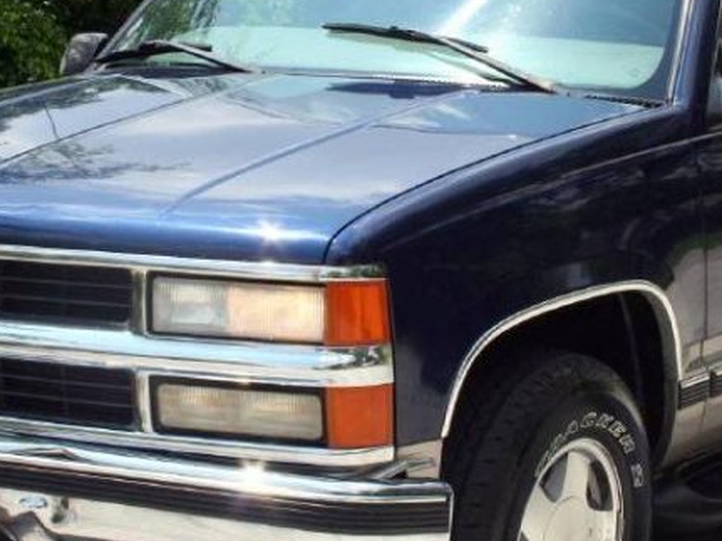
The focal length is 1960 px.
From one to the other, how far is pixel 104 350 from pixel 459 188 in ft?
2.61

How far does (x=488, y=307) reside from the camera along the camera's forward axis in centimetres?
406

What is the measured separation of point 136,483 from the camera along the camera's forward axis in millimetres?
3880

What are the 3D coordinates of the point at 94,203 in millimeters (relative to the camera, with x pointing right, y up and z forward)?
(-548, 138, 4047)

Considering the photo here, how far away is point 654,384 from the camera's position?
4.82 meters

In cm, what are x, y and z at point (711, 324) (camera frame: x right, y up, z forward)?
(87, -13, 487)

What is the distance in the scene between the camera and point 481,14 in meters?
5.10

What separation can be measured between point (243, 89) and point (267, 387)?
130cm

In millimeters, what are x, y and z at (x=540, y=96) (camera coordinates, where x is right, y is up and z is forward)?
(438, 426, 4778)

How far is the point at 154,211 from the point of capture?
3965mm

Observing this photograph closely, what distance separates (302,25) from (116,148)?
41.2 inches

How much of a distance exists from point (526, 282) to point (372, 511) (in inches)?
26.4

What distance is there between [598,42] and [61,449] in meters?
1.84

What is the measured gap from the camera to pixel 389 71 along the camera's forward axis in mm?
4989

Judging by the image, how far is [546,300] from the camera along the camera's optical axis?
4.23 metres

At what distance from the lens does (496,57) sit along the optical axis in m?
4.95

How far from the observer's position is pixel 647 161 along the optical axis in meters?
4.63

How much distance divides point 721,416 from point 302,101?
1.36 metres
